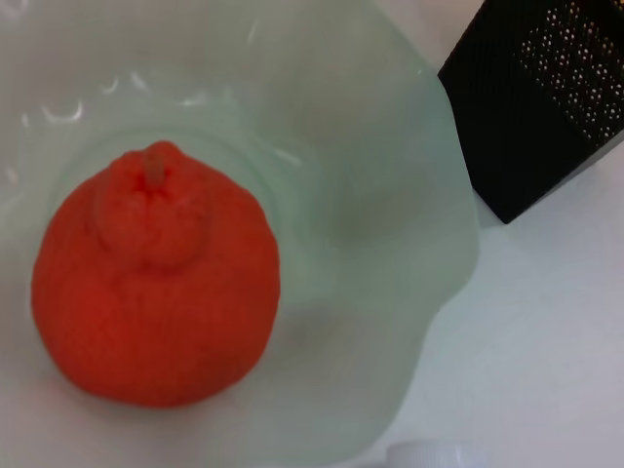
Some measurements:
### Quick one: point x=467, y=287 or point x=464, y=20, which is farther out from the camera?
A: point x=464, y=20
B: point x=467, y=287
A

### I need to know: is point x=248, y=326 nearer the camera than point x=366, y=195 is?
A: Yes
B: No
A

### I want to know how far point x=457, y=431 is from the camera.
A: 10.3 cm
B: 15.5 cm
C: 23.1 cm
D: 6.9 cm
C

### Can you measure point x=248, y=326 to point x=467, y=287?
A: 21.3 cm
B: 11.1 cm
B

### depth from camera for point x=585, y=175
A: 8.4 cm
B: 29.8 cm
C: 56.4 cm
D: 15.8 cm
B

